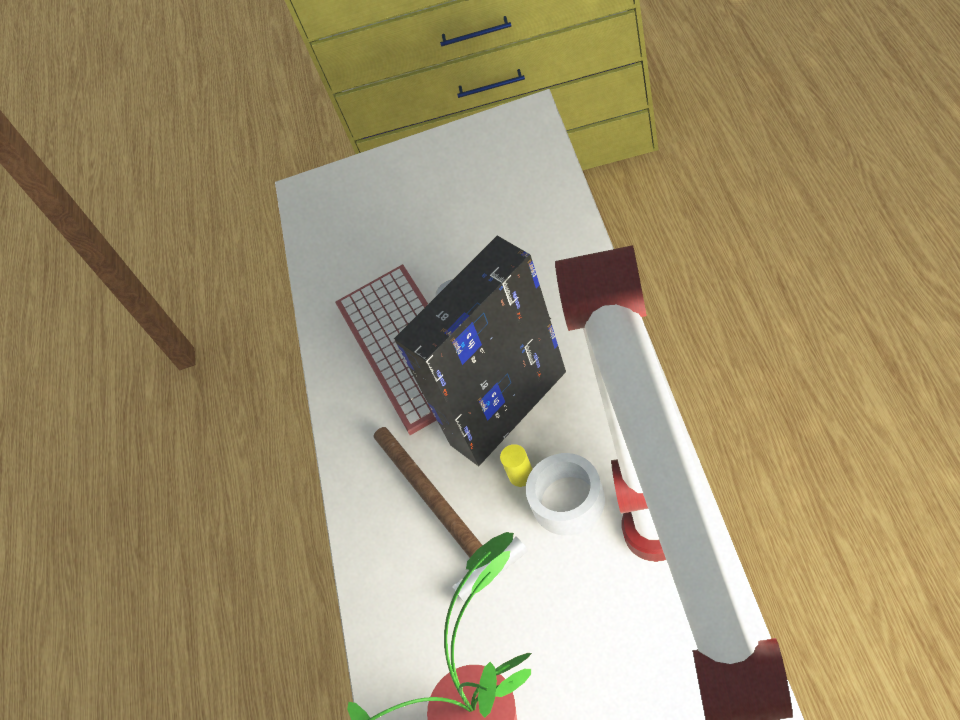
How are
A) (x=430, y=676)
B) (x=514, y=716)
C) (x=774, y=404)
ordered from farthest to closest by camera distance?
1. (x=774, y=404)
2. (x=430, y=676)
3. (x=514, y=716)

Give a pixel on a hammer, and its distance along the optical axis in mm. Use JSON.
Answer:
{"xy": [442, 508], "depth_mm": 1477}

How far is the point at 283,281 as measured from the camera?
2.909 metres

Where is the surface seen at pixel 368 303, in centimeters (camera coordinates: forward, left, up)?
(172.9, 18.3, 9.3)

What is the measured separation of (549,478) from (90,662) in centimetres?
145.3

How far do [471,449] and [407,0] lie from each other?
4.195 feet

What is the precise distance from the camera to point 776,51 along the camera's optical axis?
2955 millimetres

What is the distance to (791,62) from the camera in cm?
291.8

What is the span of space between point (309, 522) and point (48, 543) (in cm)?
68.9

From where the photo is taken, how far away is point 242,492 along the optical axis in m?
2.559

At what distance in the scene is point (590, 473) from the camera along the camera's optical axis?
56.23 inches

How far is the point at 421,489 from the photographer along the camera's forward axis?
1.503 meters

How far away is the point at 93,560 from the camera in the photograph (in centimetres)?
255.1

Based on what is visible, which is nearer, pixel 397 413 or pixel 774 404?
pixel 397 413

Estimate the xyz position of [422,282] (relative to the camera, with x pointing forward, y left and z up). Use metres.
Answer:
(1.745, 0.095, 0.129)

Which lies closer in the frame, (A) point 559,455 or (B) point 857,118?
(A) point 559,455

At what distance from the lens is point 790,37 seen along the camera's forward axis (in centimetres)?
297.2

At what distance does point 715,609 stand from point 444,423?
661mm
